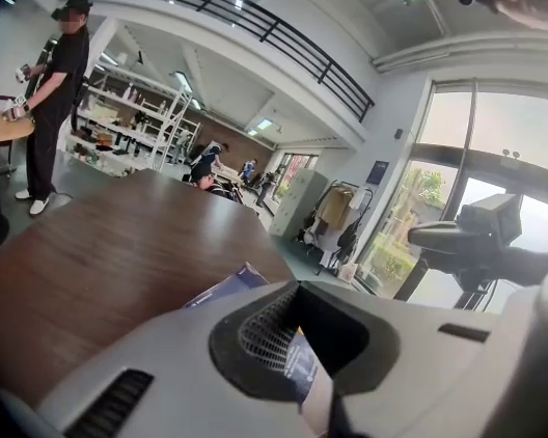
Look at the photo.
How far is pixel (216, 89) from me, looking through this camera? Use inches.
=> Somewhere near 138.8in.
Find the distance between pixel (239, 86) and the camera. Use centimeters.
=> About 295.6cm.
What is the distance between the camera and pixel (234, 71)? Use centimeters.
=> Looks like 236.2cm.
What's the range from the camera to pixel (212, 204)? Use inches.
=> 35.2in from the camera.
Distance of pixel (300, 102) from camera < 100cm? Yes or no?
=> no
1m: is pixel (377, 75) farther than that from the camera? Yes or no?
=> yes
